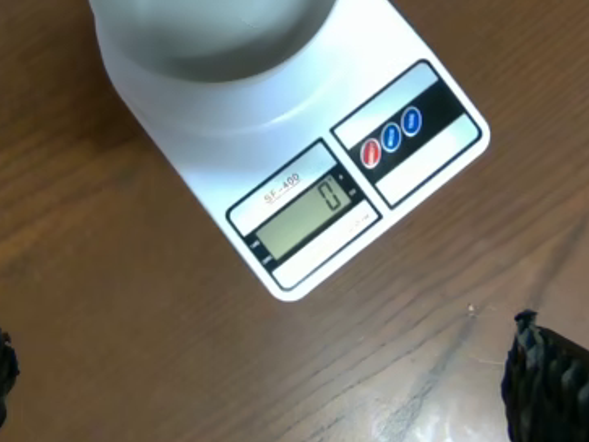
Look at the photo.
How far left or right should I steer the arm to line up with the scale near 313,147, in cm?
Right: 2.8 cm.

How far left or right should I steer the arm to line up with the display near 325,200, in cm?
Right: 3.4 cm.

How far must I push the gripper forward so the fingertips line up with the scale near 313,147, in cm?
19.2 cm.

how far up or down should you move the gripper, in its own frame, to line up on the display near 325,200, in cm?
Down: 6.8 cm.

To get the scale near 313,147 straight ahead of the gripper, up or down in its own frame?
Down.

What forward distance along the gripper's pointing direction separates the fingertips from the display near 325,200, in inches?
7.0 in.

